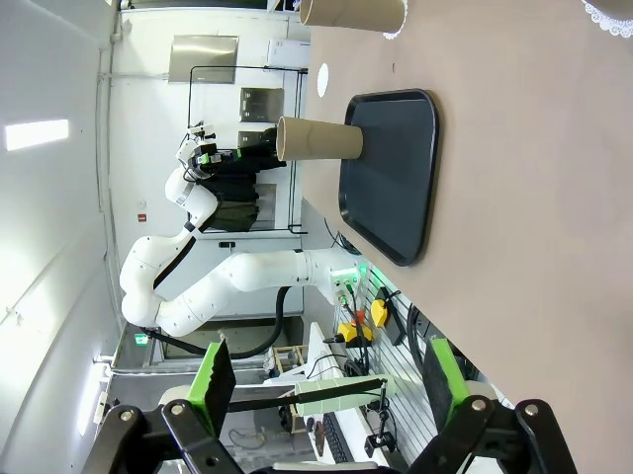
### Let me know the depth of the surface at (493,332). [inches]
13.9 in

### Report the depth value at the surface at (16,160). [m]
1.827 m

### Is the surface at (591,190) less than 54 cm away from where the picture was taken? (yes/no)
yes

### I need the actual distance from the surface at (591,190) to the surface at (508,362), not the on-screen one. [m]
0.195 m

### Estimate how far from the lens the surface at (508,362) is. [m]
0.326 m

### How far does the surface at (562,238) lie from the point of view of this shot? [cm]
26.5 cm

